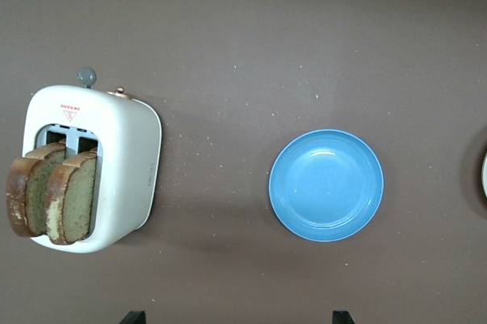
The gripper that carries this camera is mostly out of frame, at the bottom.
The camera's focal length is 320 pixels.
- For a straight-on approach to the blue plate seen at (327, 182), what lateral and vertical repositioning does the gripper need first? Use a full sentence.
- To face the blue plate seen at (327, 182) head-on, the hand should translate 129 millimeters to the right and 56 millimeters up.
- How far is the bread slice seen at (28, 174) from where the fingertips are? Use a full sentence.
- The bread slice seen at (28, 174) is located 315 millimeters from the end effector's fingertips.
